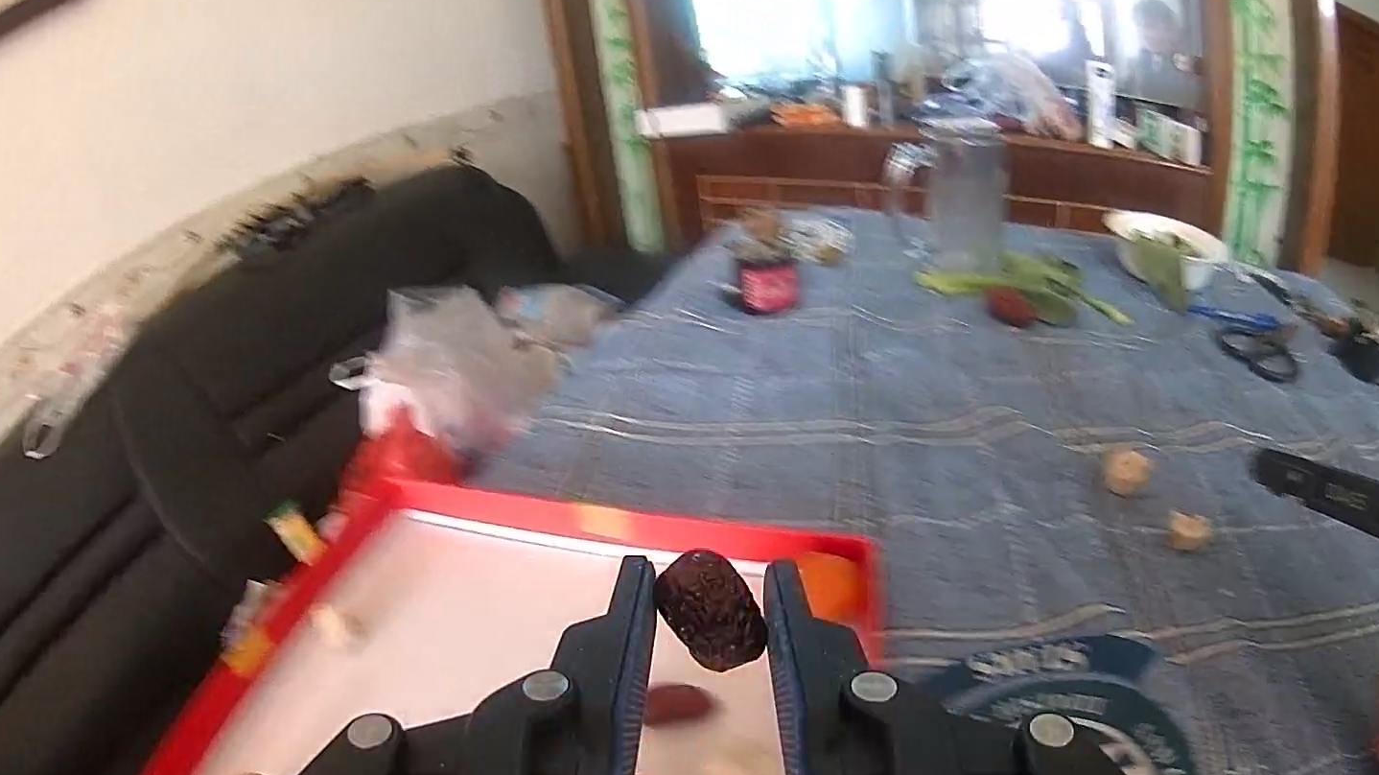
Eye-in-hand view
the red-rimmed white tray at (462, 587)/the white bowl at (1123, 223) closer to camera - the red-rimmed white tray
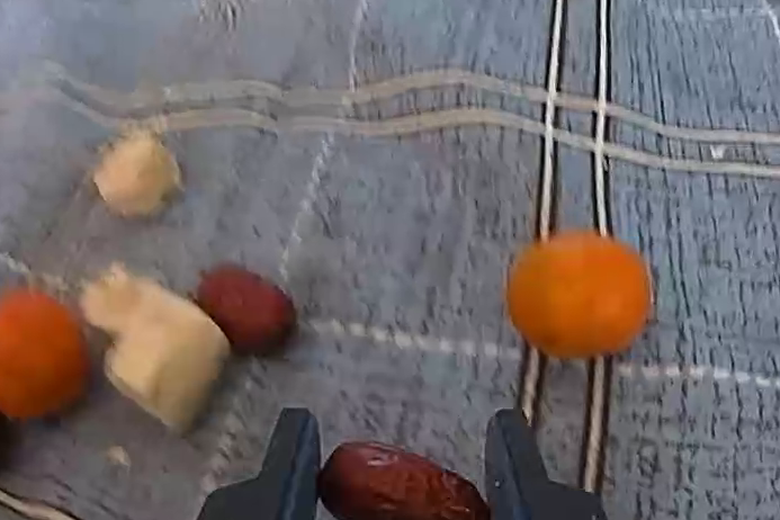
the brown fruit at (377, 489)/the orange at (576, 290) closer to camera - the brown fruit
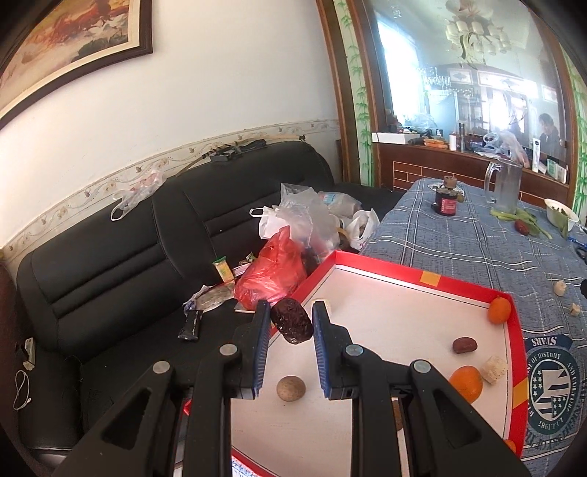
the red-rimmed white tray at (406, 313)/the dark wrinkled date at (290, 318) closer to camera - the dark wrinkled date
